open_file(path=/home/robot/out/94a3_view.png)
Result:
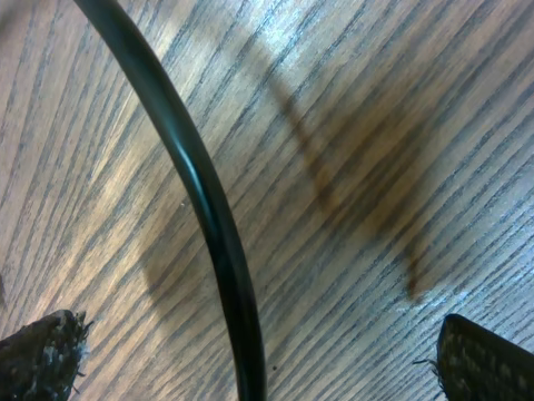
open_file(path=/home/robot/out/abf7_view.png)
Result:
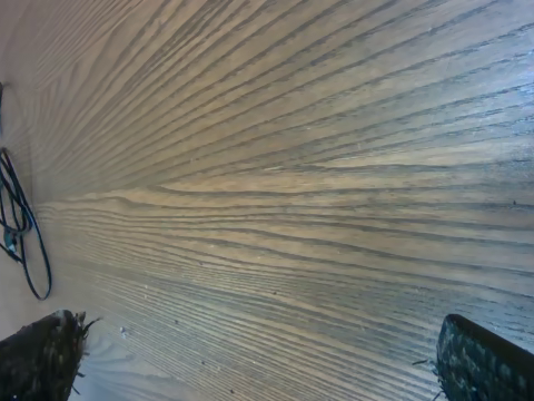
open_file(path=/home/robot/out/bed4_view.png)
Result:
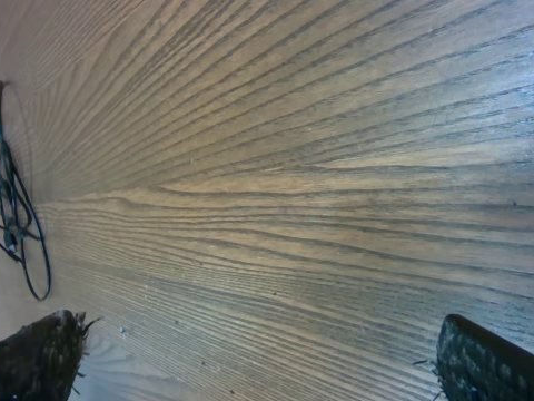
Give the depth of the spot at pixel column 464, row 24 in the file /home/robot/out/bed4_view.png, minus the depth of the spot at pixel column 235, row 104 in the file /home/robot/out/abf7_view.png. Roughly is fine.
-0.08 m
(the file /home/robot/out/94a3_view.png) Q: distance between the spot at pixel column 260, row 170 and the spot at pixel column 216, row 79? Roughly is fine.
0.03 m
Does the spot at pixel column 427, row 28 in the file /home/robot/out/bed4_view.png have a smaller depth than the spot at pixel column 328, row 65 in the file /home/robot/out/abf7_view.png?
yes
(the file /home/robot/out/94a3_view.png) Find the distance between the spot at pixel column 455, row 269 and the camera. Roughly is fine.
0.11 m
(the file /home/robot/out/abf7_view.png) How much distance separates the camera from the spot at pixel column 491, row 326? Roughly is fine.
0.13 m
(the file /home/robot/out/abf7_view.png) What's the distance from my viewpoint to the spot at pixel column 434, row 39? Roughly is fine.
0.12 m
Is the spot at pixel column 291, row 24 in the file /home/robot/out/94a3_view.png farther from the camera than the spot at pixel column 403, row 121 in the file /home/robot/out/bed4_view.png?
no
